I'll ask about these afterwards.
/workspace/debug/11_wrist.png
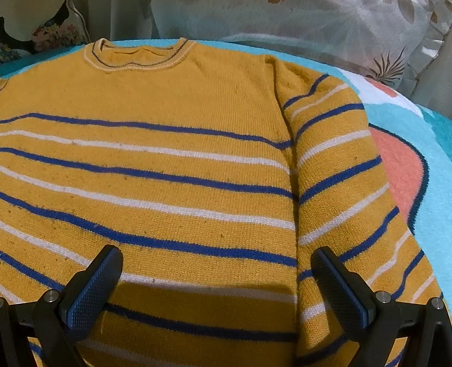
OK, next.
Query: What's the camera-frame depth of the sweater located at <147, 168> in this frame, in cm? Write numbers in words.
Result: Thirteen centimetres.
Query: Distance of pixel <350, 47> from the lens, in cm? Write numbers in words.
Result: Twenty centimetres.
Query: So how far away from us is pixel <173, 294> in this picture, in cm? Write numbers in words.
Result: Nine centimetres.
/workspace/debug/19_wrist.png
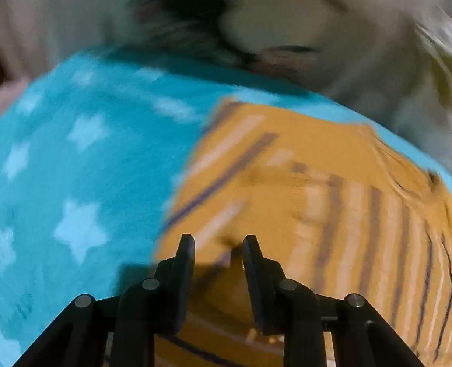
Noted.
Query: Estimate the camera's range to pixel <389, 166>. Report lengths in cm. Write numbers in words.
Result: Nineteen centimetres.
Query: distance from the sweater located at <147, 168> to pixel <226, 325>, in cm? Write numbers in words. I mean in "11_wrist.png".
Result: Ten centimetres.
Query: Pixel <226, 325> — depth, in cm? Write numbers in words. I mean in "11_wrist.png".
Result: Nine centimetres.
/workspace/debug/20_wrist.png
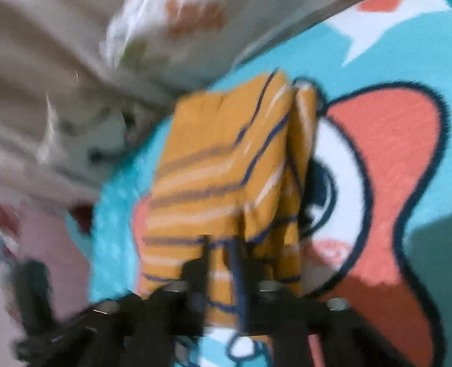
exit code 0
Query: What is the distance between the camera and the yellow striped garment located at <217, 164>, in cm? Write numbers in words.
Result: Nineteen centimetres.
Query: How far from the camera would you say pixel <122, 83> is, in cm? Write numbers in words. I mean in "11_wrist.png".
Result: Seventeen centimetres.
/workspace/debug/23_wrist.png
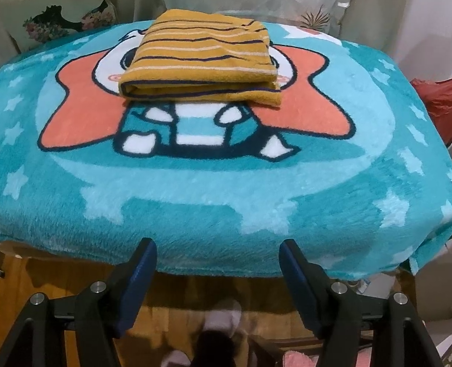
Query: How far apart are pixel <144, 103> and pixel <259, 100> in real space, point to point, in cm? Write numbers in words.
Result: Fifteen centimetres.
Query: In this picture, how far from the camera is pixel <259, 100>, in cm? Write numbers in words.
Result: Twenty-seven centimetres.
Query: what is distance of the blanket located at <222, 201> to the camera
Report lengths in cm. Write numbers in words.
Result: Twenty-one centimetres.
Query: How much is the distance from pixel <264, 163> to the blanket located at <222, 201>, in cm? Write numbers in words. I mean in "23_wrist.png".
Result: Six centimetres.
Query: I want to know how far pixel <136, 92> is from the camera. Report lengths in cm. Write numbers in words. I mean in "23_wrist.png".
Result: Twenty-five centimetres.
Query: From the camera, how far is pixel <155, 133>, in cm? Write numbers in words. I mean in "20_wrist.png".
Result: Forty-nine centimetres.
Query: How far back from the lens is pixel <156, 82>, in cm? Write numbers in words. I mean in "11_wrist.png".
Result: Eighteen centimetres.
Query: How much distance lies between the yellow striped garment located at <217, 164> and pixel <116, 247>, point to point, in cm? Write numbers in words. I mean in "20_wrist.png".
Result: Forty-two centimetres.
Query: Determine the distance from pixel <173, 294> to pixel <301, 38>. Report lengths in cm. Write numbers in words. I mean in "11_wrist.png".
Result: Twenty-seven centimetres.
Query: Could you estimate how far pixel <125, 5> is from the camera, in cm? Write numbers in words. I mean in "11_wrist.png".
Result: Twenty-two centimetres.
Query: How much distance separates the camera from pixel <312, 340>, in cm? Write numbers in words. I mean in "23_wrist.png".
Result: Sixty-eight centimetres.
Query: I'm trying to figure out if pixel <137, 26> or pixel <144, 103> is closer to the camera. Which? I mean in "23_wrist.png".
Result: Pixel <144, 103>.
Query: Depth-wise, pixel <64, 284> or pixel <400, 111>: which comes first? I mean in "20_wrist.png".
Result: Pixel <400, 111>.
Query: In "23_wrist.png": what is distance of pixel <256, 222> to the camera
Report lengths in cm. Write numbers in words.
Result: Twenty centimetres.
